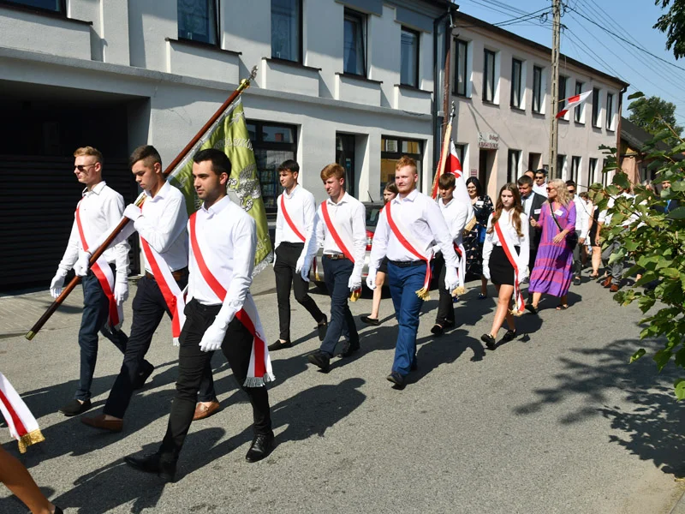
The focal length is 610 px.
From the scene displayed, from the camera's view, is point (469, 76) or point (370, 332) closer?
point (370, 332)

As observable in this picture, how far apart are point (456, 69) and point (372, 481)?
1804 cm

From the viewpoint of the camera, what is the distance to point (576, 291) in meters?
10.6

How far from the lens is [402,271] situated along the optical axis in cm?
539

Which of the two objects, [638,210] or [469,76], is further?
[469,76]

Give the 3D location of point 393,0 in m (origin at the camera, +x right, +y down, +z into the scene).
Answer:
(1.38, -6.96, 16.48)

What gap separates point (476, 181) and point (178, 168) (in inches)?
222

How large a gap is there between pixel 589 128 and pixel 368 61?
17.6m

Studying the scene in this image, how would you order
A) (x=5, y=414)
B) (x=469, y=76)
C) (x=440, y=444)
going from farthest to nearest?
(x=469, y=76), (x=440, y=444), (x=5, y=414)

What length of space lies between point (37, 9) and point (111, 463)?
8456mm

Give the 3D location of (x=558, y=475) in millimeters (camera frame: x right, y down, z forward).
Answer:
(1309, 1325, 3676)

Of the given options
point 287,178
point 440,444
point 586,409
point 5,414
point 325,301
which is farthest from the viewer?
point 325,301

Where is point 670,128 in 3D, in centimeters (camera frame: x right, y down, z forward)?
(168, -66, 311)

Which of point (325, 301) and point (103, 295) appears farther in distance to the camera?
point (325, 301)

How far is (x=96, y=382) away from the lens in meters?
5.40

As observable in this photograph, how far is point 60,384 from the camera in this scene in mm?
5348

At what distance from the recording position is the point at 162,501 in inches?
131

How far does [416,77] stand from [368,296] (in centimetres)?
1027

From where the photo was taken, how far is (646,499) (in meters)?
3.40

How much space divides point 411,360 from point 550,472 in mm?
1737

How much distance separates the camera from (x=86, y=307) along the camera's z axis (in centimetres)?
457

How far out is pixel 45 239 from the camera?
10.2 m

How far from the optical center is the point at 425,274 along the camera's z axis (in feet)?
17.4
